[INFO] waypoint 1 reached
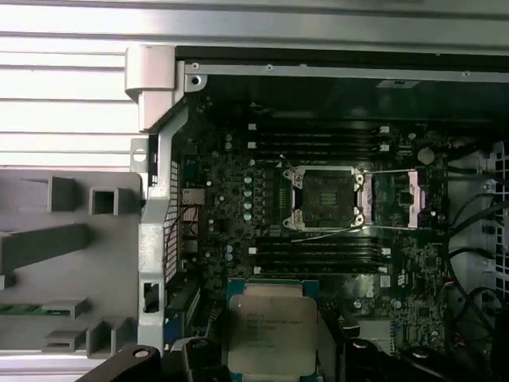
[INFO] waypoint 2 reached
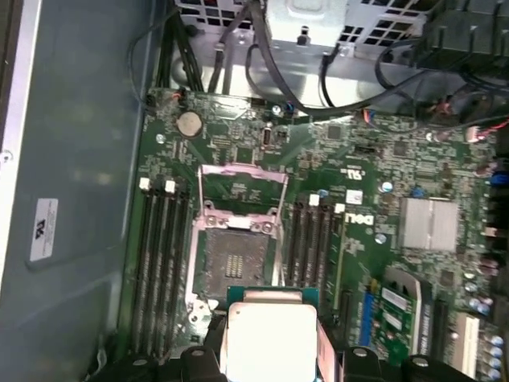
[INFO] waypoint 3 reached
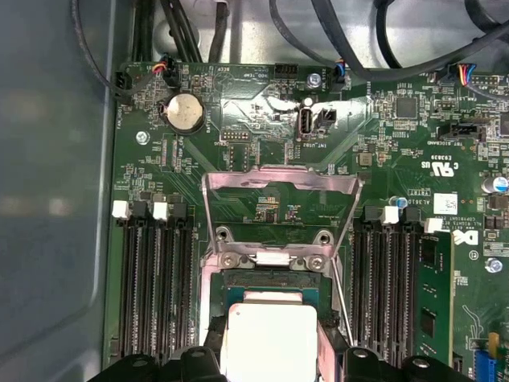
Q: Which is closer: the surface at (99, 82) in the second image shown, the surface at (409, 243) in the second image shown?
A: the surface at (99, 82) in the second image shown
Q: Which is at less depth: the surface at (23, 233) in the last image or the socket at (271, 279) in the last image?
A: the surface at (23, 233) in the last image
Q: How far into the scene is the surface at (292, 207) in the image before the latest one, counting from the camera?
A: approx. 27.0 centimetres
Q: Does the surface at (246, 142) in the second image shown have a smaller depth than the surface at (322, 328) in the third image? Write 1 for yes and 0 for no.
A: 0
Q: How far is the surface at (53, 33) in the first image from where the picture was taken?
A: approx. 37.8 centimetres
